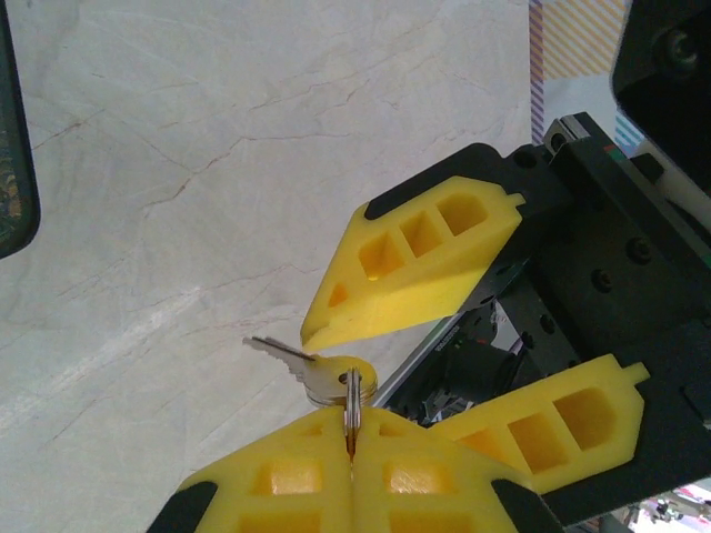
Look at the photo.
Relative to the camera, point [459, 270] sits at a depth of 11.5 cm.
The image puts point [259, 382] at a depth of 29.0 cm.
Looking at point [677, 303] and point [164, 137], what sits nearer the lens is point [677, 303].
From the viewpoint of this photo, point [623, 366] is 8.9 cm away.
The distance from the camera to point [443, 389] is 45.9 cm.
